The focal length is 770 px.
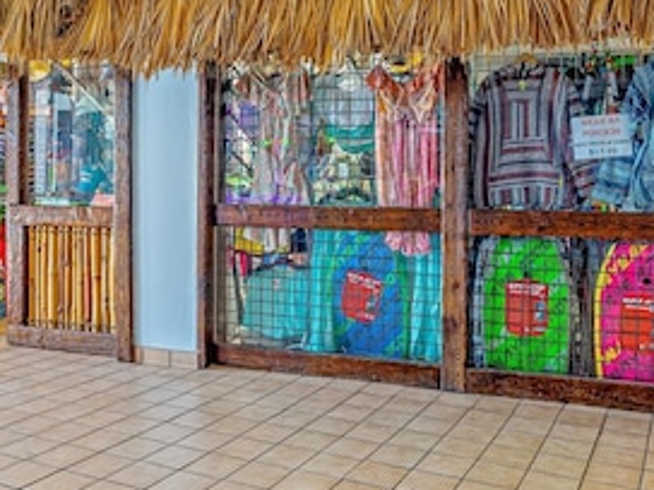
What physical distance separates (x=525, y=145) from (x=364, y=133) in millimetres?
948

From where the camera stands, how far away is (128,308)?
5000 millimetres

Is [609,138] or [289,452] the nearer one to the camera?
[289,452]

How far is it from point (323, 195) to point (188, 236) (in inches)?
35.7

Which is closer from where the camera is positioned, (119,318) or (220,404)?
(220,404)

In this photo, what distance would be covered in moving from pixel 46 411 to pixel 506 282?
8.32 ft

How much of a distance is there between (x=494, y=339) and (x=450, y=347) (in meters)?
0.25

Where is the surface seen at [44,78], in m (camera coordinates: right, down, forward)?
(-1.97, -1.17, 5.35)

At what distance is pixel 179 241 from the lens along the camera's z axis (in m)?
4.89

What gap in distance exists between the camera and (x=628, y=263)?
4042 mm

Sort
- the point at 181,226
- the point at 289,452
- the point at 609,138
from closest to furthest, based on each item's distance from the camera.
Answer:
the point at 289,452, the point at 609,138, the point at 181,226

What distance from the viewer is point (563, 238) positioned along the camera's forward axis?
163 inches

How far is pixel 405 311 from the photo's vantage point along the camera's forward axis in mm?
4536

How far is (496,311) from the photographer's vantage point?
14.2 ft

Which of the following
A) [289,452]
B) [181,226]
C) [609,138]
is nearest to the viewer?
[289,452]

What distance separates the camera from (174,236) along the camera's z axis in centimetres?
490

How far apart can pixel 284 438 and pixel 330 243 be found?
1.44 meters

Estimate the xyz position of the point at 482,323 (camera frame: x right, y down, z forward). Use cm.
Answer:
(88, 44, 433)

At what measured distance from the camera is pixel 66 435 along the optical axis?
3.59m

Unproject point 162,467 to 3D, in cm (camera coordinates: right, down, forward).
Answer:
(-68, 91, 320)

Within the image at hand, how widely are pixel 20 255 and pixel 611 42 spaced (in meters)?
4.06

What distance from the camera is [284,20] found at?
421cm
